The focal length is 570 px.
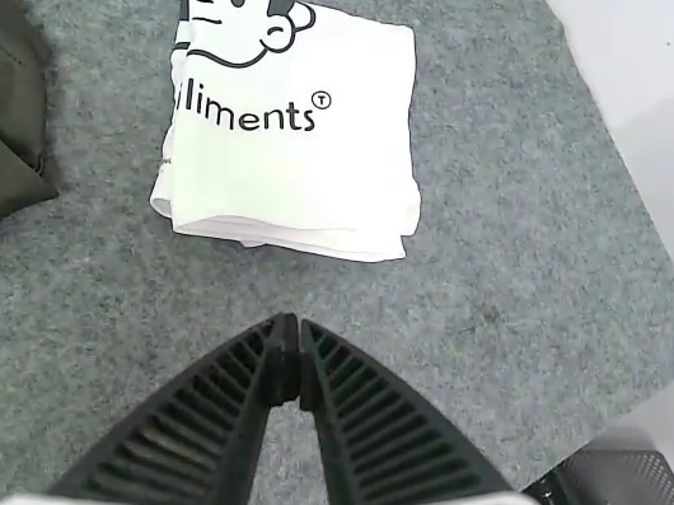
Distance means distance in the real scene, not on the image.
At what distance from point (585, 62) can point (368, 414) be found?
47.1 centimetres

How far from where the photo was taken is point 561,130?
45.6cm

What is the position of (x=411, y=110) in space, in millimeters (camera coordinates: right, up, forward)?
(52, 100, 399)

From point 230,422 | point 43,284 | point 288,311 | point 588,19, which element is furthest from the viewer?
point 588,19

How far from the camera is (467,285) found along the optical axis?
1.242 ft

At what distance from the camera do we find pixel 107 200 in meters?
0.299

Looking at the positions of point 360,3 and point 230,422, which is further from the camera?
point 360,3

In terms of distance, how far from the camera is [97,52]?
1.041 feet

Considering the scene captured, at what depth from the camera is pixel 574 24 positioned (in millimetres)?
479

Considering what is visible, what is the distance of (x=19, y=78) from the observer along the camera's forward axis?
294 mm

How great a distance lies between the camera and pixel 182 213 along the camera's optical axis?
0.284 meters

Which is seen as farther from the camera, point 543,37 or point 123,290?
point 543,37

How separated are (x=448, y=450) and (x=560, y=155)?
40.4cm

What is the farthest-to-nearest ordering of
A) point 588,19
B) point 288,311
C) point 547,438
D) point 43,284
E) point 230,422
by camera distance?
point 588,19, point 547,438, point 288,311, point 43,284, point 230,422

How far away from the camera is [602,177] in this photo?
1.512 ft

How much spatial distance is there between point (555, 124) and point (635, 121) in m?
0.068

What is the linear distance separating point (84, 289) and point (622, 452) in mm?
789

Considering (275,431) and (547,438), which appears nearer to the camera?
(275,431)

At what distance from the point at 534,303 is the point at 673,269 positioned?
0.499 feet

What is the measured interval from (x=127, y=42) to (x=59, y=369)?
183 mm

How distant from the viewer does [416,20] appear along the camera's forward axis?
1.390 feet

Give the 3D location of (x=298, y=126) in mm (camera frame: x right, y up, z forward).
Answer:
(-22, 73, 329)

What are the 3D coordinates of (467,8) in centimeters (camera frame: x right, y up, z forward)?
(10.3, 19.3, 45.0)
